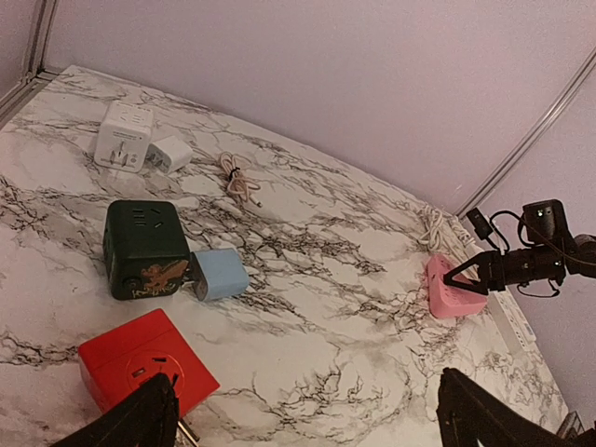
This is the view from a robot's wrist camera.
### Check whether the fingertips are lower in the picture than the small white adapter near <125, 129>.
Yes.

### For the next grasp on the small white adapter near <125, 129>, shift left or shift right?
For the small white adapter near <125, 129>, it's left.

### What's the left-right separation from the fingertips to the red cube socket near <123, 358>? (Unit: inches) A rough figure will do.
Close to 4 in to the left.

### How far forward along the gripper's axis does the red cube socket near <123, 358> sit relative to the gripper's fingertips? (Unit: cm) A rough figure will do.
Still 3 cm.

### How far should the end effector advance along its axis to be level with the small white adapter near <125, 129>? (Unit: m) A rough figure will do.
Around 0.23 m to go.

